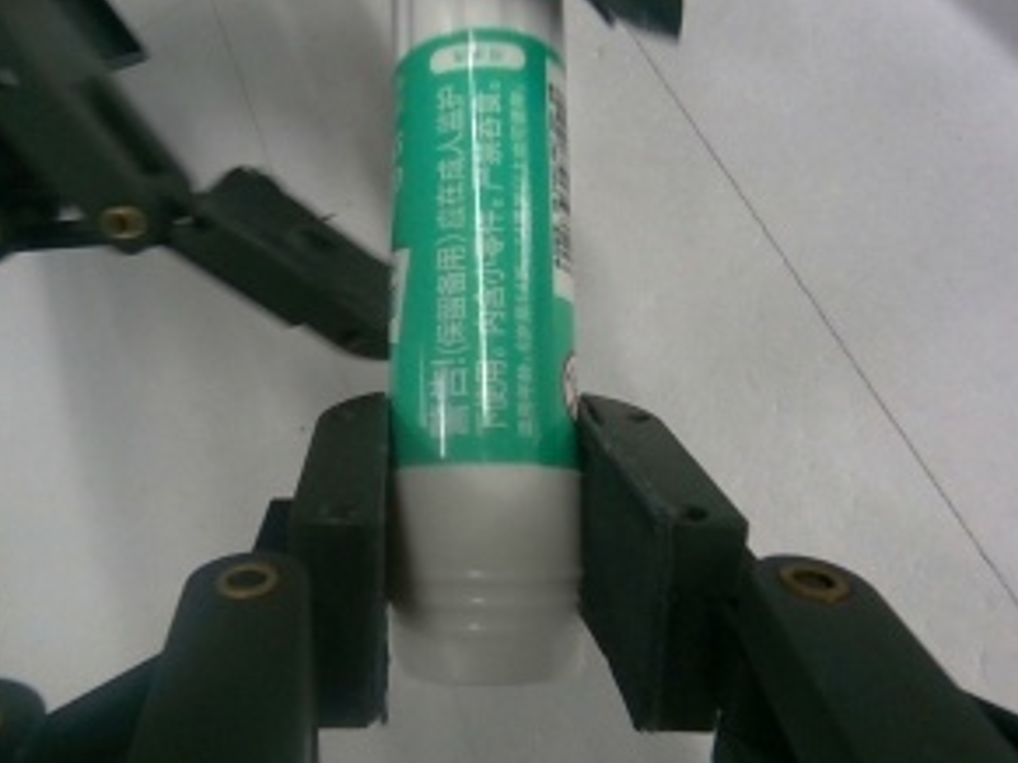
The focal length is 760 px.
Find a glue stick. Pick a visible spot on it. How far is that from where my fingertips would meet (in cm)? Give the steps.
Where the fingertips would meet: at (475, 460), depth ≈ 11.2 cm
Glue stick: at (484, 631), depth ≈ 7.7 cm
Ahead = object depth - fingertip depth = 7.7 - 11.2 = -3.5 cm
Right of the fingertips ≈ -0.2 cm
Down from the fingertips ≈ 1.5 cm
Straight-line distance = sqrt(ahead^2 + right^2 + down^2) = sqrt((-3.5)^2 + (-0.2)^2 + 1.5^2) = 3.8 cm
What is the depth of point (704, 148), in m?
0.159
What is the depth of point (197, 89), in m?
0.215
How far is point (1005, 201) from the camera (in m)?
0.137
